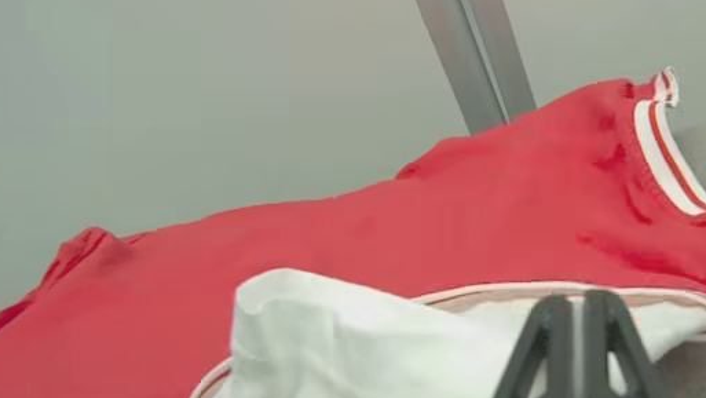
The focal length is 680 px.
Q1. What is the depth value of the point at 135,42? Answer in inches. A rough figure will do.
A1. Approximately 30in

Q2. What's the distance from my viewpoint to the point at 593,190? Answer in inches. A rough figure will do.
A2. Approximately 11in

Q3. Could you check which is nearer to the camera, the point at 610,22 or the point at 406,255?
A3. The point at 406,255

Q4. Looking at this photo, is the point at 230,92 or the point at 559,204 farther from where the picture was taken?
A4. The point at 230,92

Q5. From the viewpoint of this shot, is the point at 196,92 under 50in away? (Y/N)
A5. Y

